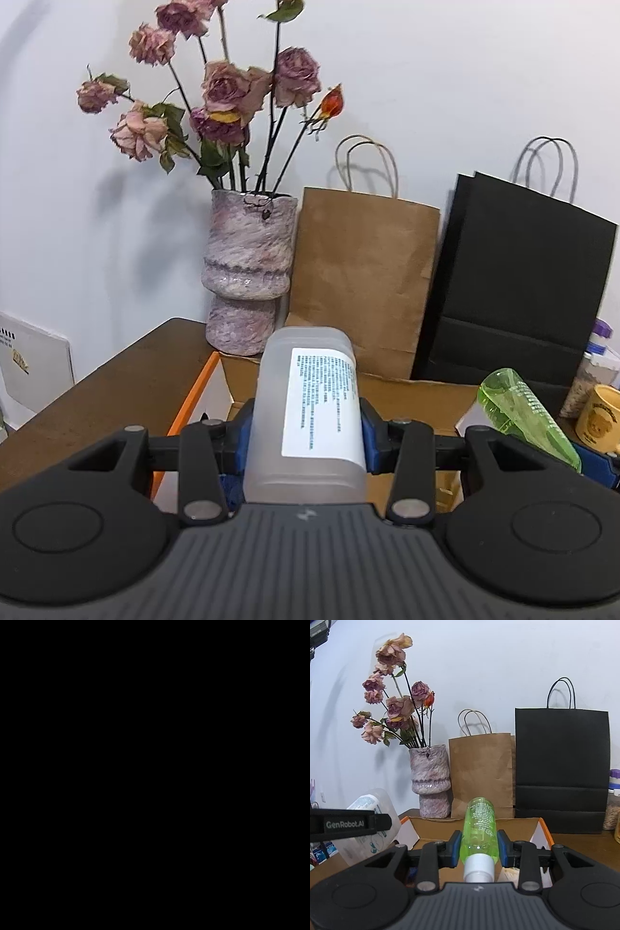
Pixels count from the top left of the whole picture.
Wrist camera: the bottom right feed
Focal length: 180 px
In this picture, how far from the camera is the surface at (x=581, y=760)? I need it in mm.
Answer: 373
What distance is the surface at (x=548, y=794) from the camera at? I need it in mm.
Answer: 420
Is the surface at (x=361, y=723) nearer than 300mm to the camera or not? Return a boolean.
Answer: false
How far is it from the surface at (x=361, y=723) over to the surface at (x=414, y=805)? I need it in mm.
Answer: 418
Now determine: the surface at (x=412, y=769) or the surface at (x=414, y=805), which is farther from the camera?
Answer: surface at (x=414, y=805)
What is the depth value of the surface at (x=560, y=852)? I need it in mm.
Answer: 74
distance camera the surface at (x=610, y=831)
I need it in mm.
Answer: 364
